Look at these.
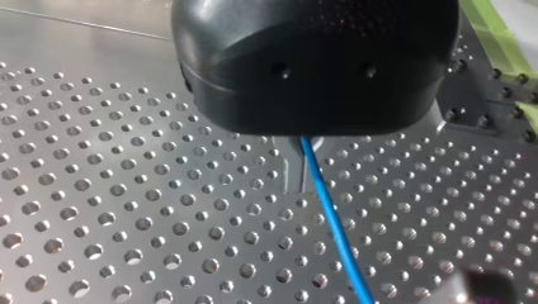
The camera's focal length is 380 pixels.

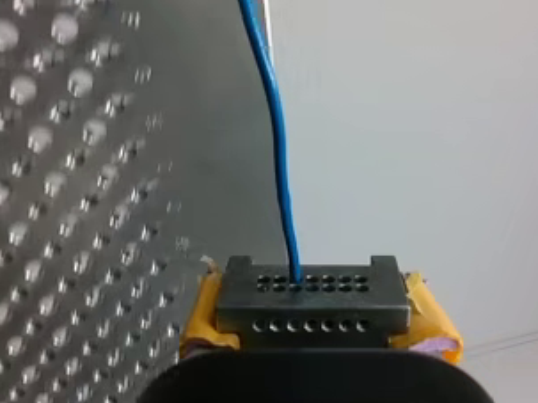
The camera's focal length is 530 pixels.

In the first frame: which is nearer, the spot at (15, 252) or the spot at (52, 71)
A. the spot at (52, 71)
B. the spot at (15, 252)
B
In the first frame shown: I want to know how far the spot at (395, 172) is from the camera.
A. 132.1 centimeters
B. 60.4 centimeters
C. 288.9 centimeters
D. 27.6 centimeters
D
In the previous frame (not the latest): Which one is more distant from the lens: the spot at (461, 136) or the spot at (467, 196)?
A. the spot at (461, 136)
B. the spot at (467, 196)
A
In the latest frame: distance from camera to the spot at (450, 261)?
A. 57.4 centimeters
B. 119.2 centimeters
B
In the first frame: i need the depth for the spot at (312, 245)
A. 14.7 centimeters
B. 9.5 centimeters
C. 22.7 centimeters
C
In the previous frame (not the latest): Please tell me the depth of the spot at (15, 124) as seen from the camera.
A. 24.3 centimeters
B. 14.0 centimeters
A
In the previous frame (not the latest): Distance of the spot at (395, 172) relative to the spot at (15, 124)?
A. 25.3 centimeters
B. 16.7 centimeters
A
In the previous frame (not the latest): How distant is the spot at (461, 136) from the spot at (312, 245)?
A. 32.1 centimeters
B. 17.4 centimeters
B
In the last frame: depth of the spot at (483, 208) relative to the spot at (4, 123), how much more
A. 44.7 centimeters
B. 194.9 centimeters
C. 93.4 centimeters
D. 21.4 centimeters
C
